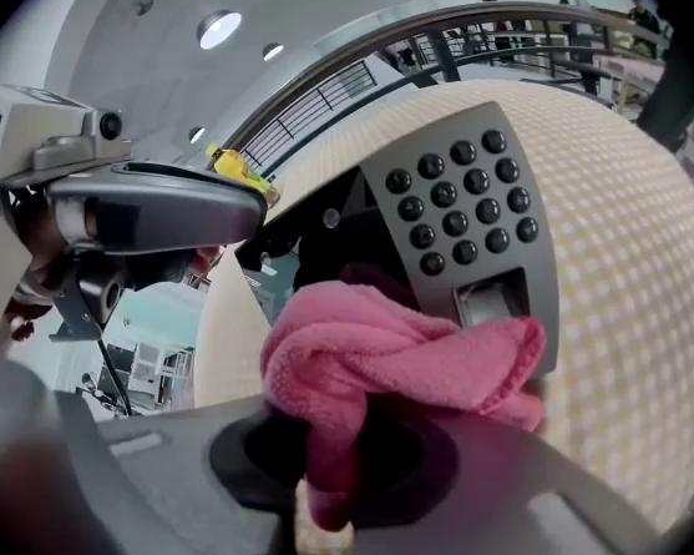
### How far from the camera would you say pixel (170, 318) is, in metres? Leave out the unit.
1.42

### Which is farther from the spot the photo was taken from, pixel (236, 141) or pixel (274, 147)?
pixel (274, 147)

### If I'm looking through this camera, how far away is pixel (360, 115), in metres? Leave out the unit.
0.52

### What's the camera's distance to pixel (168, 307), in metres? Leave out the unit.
1.28

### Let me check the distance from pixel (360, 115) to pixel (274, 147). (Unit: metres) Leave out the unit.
7.53

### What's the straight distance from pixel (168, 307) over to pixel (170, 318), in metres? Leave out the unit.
0.27

